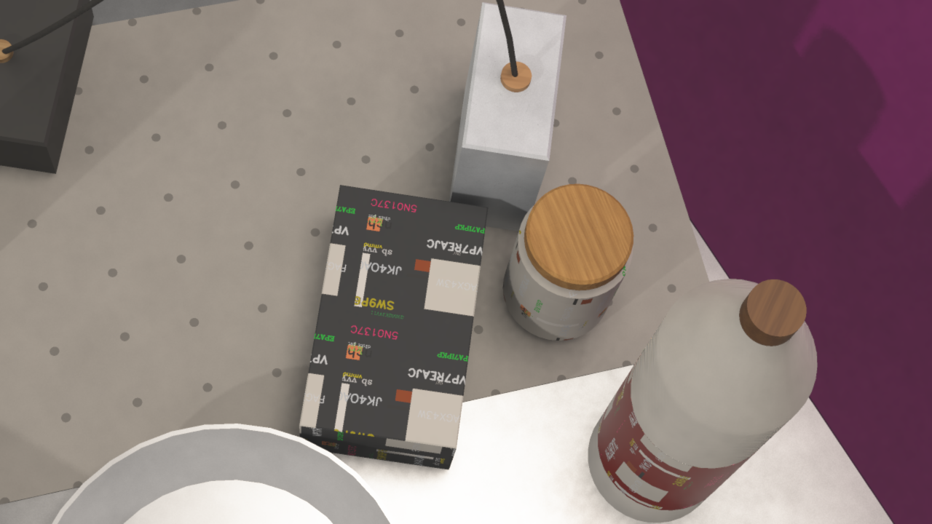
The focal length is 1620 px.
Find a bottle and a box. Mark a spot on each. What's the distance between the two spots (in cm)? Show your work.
Bottle: pixel (703, 397), depth ≈ 85.1 cm
Box: pixel (394, 327), depth ≈ 104.4 cm
Offset in the image plane ≈ 17.3 cm
Depth offset = 104.4 - 85.1 = 19.3 cm
Straight-line distance = sqrt(offset in the image plane^2 + depth offset^2) = sqrt(17.3^2 + 19.3^2) = 25.9 cm
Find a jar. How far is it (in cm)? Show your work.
Location: (568, 261)
Edge pixels: (517, 236), (618, 287)
Span in pixels = sqrt((618 - 517)^2 + (287 - 236)^2) = 113 px
Actual span ≈ 7.2 cm
Depth = focal length * actual span / span in pixels = 1620 * 7.2 / 113 = 103.2 cm
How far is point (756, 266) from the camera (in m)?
1.566
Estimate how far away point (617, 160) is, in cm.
116.7
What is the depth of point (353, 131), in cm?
115.6
